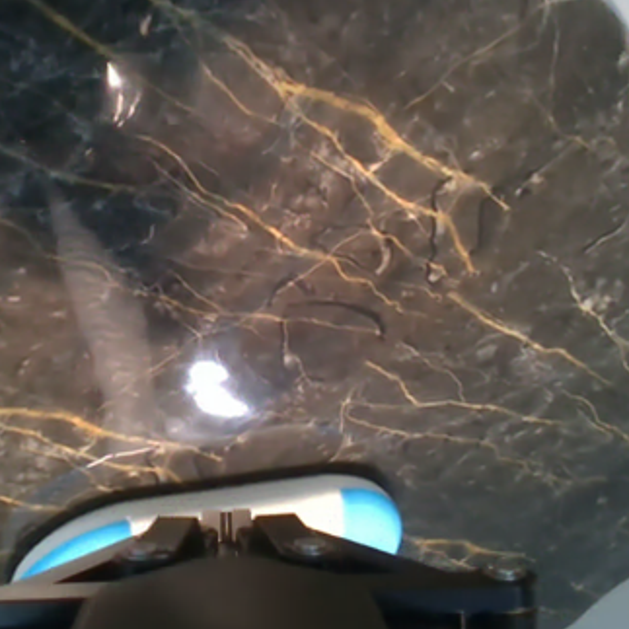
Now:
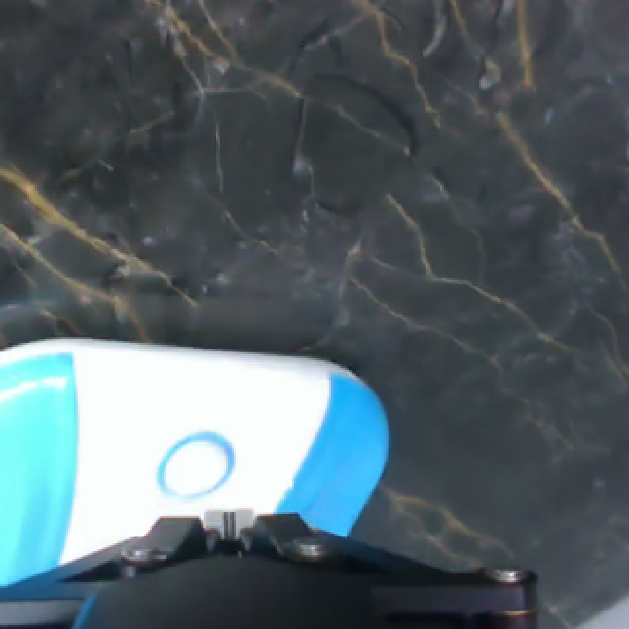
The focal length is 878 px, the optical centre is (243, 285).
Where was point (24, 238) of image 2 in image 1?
[77, 449]
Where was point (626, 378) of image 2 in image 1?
[609, 430]
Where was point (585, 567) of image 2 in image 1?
[603, 555]
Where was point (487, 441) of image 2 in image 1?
[492, 493]
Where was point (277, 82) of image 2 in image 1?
[259, 316]
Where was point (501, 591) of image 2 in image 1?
on the gripper
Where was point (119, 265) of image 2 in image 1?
[155, 449]
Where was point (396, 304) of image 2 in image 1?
[390, 425]
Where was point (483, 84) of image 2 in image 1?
[432, 278]
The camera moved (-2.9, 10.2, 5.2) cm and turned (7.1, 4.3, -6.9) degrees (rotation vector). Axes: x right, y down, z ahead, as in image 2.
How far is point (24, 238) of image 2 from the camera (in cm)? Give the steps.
Match in image 1: (77, 449)
Lens distortion: small
Corrected for the turn = (77, 449) rotated by (-7.1, -4.3, 6.9) degrees = (-25, 542)
Shift in y = 542 - 238 = 304 px
Pixels from centre = 542 - 285 = 257 px
Depth = (focal length * move down - pixels from centre * move ahead) / shift = (878 * 10.2 - 257 * 5.2) / 304 = (8955.6 - 1336.4) / 304 = 7619.2 / 304 = 25.1 cm
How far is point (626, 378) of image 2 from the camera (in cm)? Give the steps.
Match in image 1: (609, 430)
Lens distortion: small
Corrected for the turn = (609, 430) rotated by (-7.1, -4.3, 6.9) degrees = (518, 579)
Shift in y = 579 - 378 = 201 px
Pixels from centre = 579 - 285 = 294 px
Depth = (focal length * move down - pixels from centre * move ahead) / shift = (878 * 10.2 - 294 * 5.2) / 201 = (8955.6 - 1528.8) / 201 = 7426.8 / 201 = 36.9 cm
